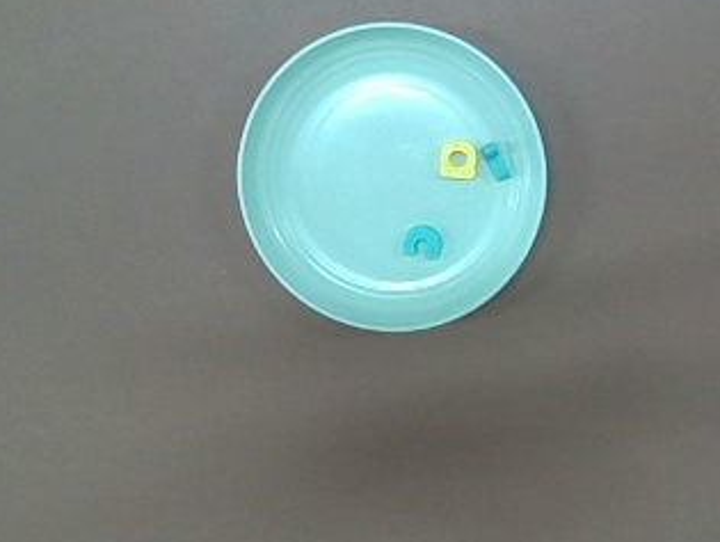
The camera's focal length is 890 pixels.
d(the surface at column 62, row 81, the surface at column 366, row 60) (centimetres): 19.9
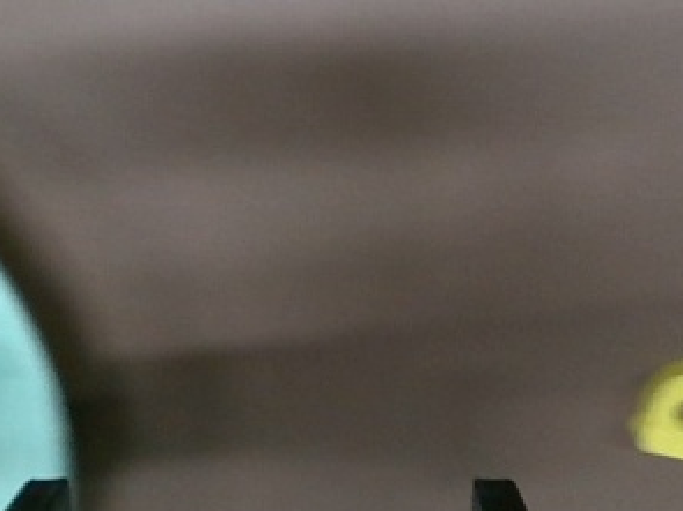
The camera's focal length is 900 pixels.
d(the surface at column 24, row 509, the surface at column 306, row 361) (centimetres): 9.4
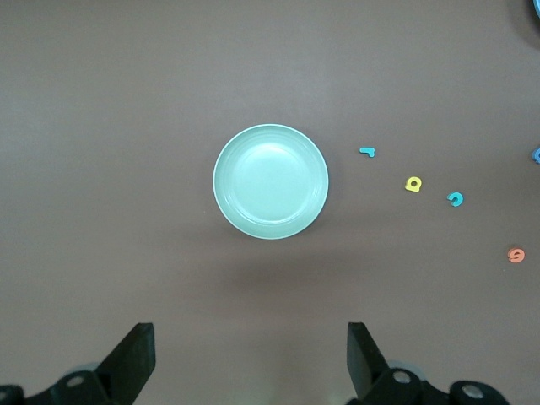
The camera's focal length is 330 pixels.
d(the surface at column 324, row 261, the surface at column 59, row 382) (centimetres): 52.8
